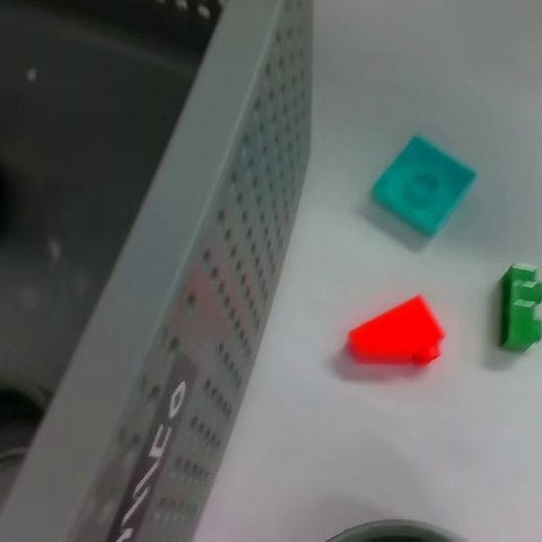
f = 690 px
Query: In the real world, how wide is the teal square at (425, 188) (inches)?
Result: 1.3
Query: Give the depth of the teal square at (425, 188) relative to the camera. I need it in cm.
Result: 28.3
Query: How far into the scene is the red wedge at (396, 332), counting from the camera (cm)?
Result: 25.5
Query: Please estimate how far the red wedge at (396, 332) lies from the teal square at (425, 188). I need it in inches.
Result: 2.6
